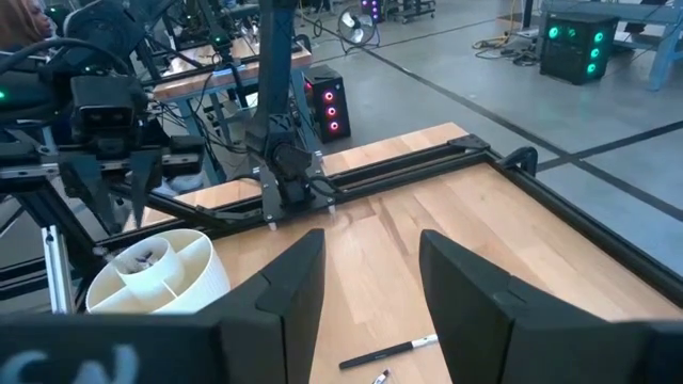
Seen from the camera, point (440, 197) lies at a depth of 60.3 centimetres.
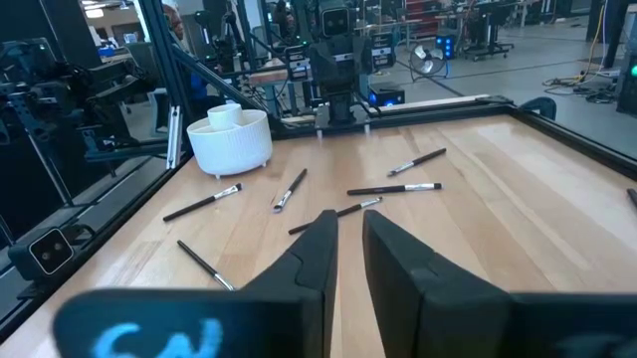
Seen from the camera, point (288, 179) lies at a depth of 55.8 centimetres.
